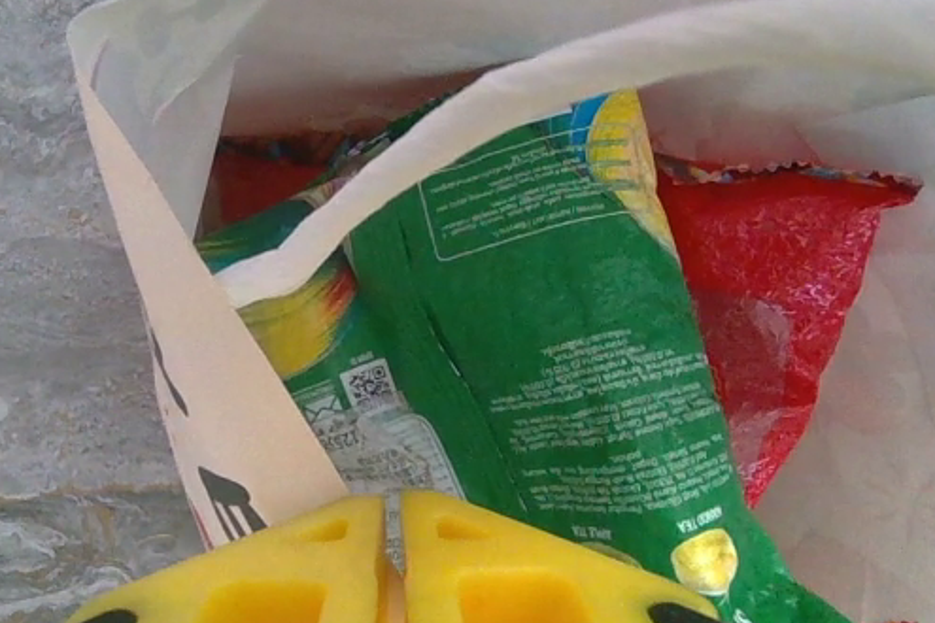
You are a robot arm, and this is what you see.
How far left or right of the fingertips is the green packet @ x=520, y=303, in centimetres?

right 3

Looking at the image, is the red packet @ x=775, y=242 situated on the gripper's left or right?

right

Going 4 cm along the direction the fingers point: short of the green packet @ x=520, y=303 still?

Yes.

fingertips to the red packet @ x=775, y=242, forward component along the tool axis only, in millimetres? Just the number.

96

